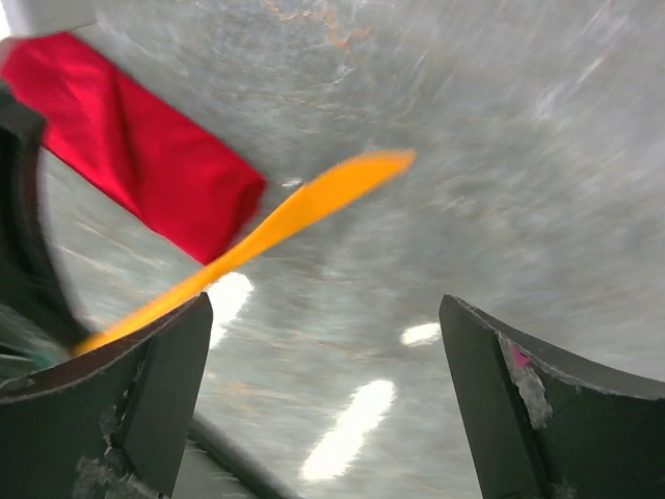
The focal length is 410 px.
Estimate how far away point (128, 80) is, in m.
0.311
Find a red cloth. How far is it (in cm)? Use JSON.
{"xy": [135, 148], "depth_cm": 31.0}
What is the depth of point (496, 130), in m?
0.283
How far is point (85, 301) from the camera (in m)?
0.335
